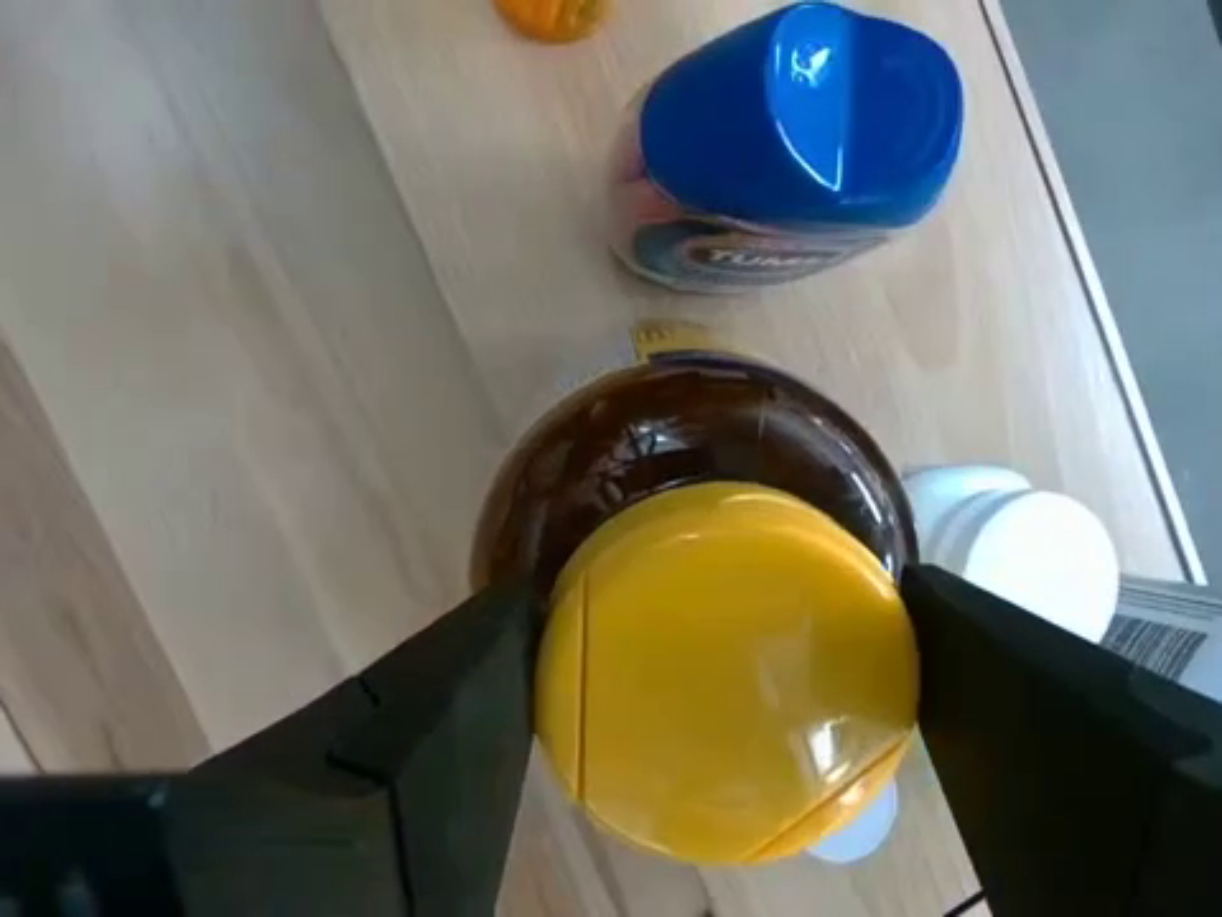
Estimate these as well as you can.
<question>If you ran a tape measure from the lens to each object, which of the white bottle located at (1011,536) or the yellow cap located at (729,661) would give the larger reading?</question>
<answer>The white bottle</answer>
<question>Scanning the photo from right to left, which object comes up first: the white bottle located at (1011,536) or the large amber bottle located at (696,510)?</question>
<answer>The white bottle</answer>
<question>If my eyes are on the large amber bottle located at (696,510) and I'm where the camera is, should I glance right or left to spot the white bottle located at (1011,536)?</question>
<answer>Right</answer>
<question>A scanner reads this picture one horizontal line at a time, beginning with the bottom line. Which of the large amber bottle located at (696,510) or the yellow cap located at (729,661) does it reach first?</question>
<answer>The yellow cap</answer>
